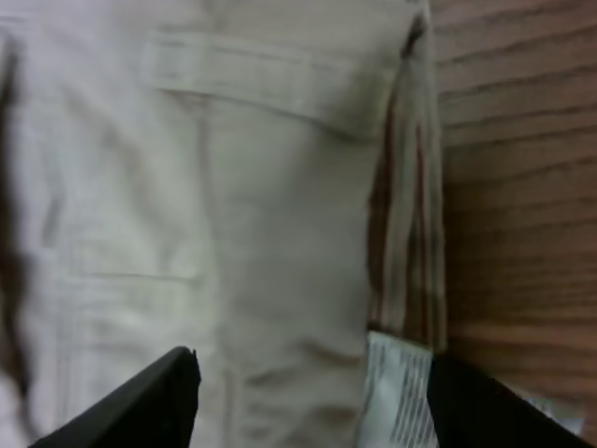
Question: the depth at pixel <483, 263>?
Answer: About 13.8 cm

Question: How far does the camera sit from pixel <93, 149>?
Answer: About 16.9 cm

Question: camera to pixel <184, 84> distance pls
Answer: About 15.3 cm

